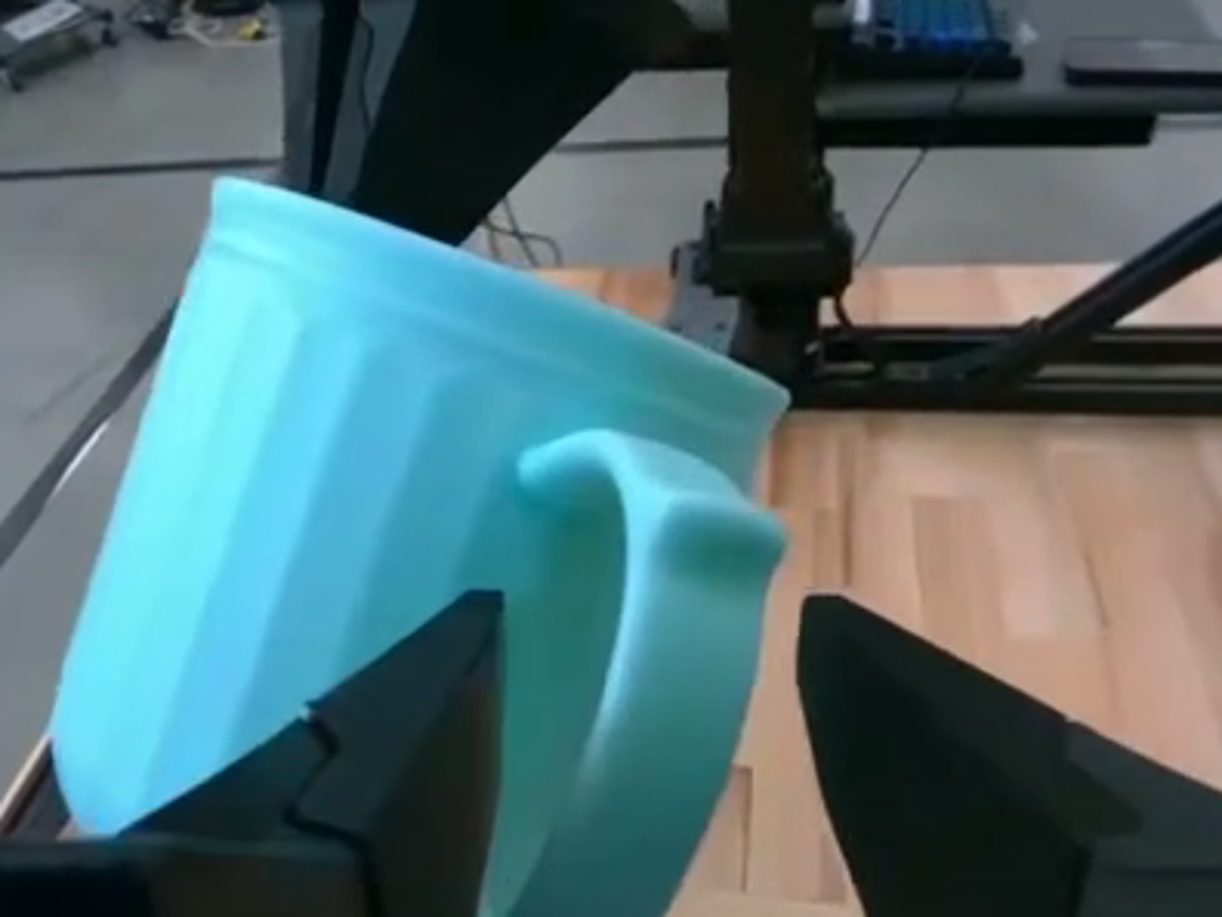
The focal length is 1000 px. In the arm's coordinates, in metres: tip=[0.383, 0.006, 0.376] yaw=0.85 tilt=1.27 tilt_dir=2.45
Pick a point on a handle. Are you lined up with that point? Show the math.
Handle: at (655, 631)
Where the gripper would land, going straight down: (656, 635)
Error right in the image ≈ 0.000 m
Error up in the image ≈ -0.013 m
Image right, in the arm's axes = (cos(yaw), sin(yaw)) = (cos(0.85), sin(0.85)) = (0.660, 0.751)
Image up, in the arm's axes = (-sin(yaw), cos(yaw)) = (-0.751, 0.660)
Move = error right × image right + error up × image up = 0.000 × (0.660, 0.751) + (-0.013) × (-0.751, 0.660) = (0.010, -0.009) m
Target = tip + move = (0.383, 0.006) + (0.010, -0.009) = (0.393, -0.003) m
Length of the move = √(0.010² + (-0.009)²) = 0.013 m
Lined up (within 0.02 m)? 0.013 < 0.02, so yes
